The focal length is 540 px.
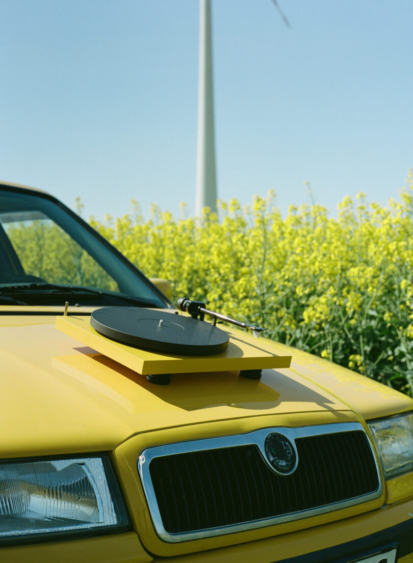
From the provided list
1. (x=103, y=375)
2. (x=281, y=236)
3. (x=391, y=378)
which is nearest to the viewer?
(x=103, y=375)

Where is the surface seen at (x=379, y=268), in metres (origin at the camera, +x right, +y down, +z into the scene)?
(1.78, -0.13, 5.53)

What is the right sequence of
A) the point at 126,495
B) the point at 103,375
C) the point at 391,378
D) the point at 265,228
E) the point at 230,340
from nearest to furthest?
1. the point at 126,495
2. the point at 103,375
3. the point at 230,340
4. the point at 391,378
5. the point at 265,228

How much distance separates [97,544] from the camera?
3.47 ft

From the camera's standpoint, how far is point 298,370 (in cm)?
191

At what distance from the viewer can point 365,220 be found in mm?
5598

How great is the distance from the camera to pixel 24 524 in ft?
3.43

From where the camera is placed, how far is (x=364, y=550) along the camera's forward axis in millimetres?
1353

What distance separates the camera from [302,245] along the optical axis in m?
5.37

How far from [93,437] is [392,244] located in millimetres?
4267

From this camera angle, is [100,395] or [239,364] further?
[239,364]

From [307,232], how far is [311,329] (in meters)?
1.62

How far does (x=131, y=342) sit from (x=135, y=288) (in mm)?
1143

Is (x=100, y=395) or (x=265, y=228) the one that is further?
(x=265, y=228)

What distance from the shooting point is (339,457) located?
57.3 inches

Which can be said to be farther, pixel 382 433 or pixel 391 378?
pixel 391 378

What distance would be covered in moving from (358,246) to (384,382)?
168cm

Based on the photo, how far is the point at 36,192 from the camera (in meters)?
2.73

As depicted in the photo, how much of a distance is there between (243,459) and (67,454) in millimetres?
416

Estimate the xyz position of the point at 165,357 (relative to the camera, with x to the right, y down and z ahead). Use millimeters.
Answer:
(-107, 201, 1412)

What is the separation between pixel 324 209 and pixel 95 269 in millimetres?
4282

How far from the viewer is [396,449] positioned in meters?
1.64

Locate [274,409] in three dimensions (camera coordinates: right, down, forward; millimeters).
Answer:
(181, 339, 1424)
